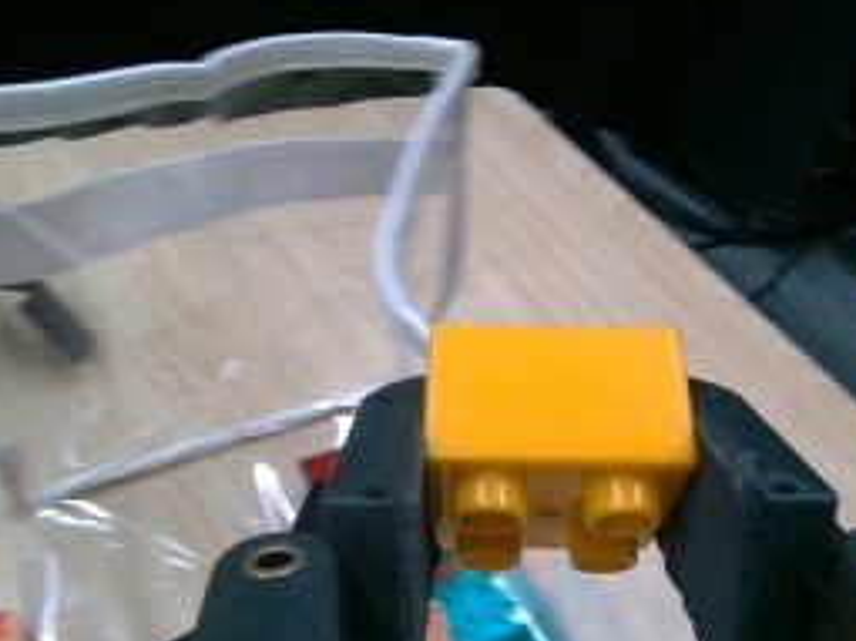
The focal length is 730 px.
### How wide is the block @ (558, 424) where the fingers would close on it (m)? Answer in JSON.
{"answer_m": 0.030}

